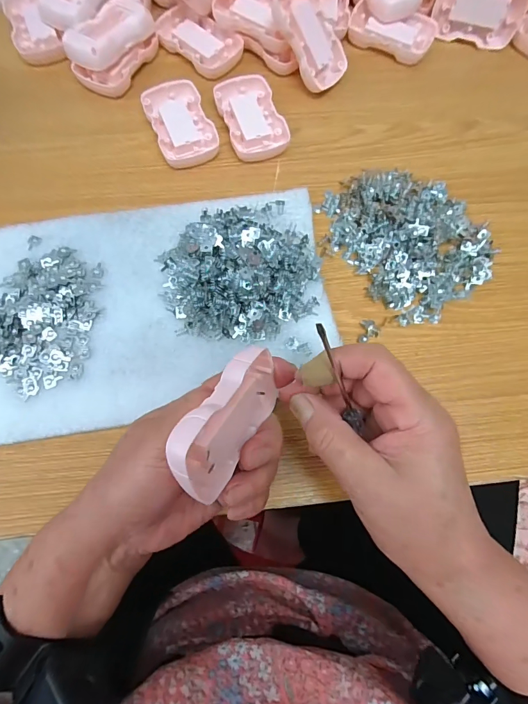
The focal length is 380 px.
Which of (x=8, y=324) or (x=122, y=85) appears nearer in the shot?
(x=8, y=324)

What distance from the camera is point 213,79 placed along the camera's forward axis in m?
0.39

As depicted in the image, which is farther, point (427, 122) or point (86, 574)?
point (427, 122)

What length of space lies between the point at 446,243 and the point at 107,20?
0.39 metres

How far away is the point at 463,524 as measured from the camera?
0.609 feet

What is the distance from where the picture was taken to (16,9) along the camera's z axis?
39.4 centimetres

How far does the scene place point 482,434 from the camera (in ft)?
1.00

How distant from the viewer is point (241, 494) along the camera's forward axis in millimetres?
217

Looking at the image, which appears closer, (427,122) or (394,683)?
(394,683)

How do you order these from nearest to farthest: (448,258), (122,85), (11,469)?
(11,469) < (448,258) < (122,85)

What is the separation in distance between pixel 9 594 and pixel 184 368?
17.2cm

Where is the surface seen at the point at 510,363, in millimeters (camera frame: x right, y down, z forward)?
(210, 10, 321)

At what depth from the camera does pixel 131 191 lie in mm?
357

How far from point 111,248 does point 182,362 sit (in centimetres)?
12.2

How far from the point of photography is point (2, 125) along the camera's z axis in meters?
0.37

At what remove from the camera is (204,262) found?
301 mm

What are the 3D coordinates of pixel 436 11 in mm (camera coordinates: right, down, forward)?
(185, -366, 404)

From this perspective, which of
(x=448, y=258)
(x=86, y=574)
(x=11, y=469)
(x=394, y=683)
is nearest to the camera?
(x=86, y=574)

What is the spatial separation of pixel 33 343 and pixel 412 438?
28.7 centimetres

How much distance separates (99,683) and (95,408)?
6.50 inches

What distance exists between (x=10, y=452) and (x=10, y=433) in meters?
0.02

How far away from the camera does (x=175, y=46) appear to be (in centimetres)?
38.9

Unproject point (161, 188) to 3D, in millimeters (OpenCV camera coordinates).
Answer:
(-98, -156, 359)
